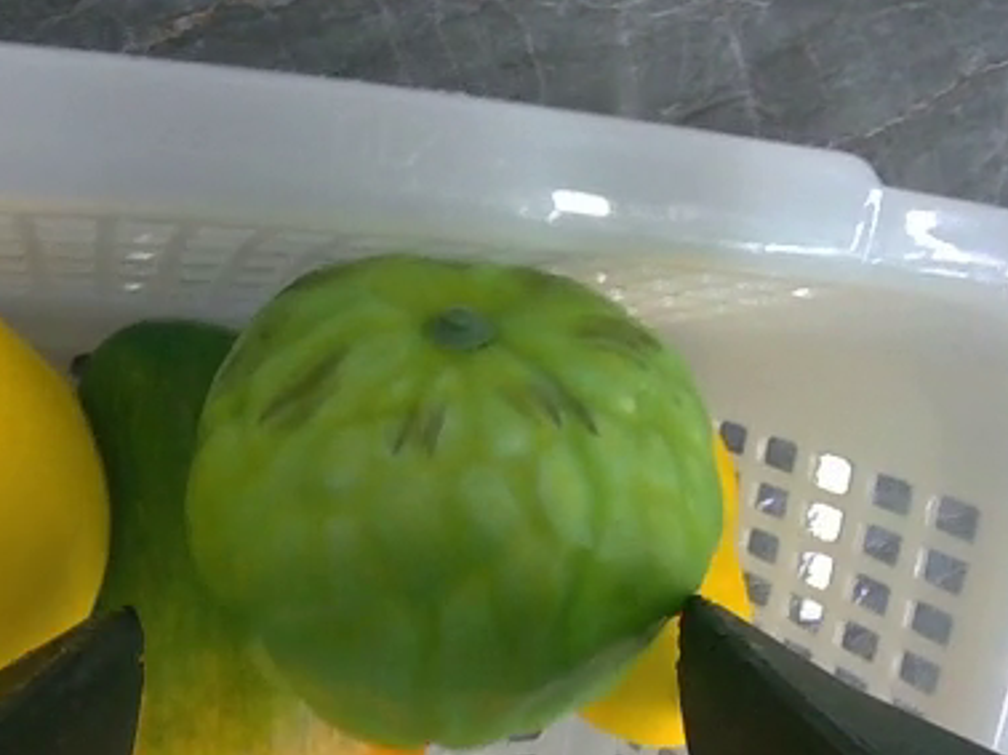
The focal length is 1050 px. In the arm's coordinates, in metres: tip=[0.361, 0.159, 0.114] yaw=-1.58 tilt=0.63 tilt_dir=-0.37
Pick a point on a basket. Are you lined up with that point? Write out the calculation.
Basket: at (910, 358)
Where the gripper would land if lowered straight down: (406, 633)
Error right in the picture ≈ 0.097 m
Error up in the picture ≈ 0.032 m
Picture right, in the arm's axes = (cos(yaw), sin(yaw)) = (cos(-1.58), sin(-1.58)) = (-0.009, -1.000)
Picture up, in the arm's axes = (-sin(yaw), cos(yaw)) = (1.000, -0.009)
Move = error right × picture right + error up × picture up = 0.097 × (-0.009, -1.000) + 0.032 × (1.000, -0.009) = (0.031, -0.097) m
Target = tip + move = (0.361, 0.159) + (0.031, -0.097) = (0.392, 0.062) m
Distance to move = √(0.031² + (-0.097)²) = 0.102 m
Lined up (within 0.02 m)? 0.102 ≥ 0.02, so no
